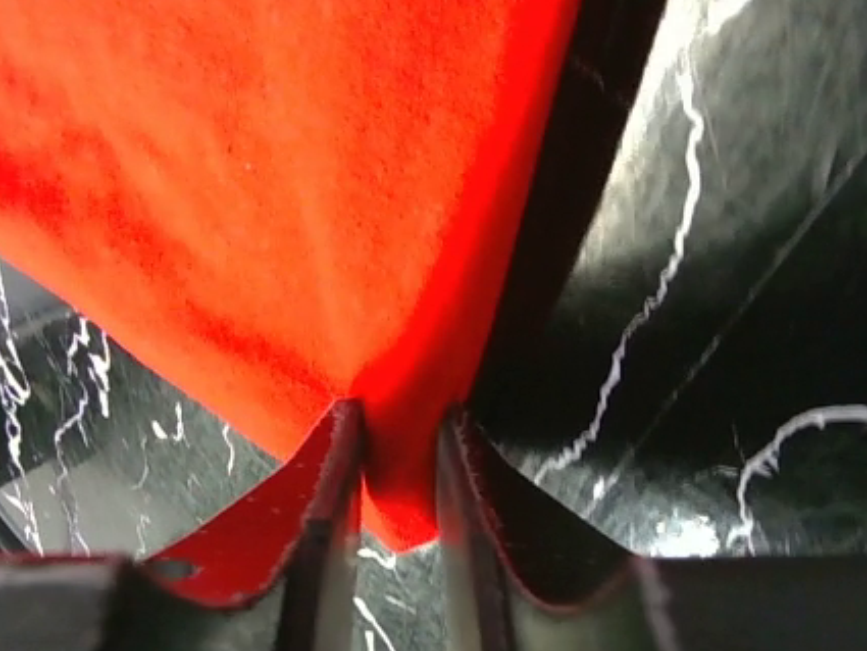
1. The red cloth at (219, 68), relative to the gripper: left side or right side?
Should be left.
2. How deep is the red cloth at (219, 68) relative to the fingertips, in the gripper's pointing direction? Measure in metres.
0.041 metres in the pointing direction.
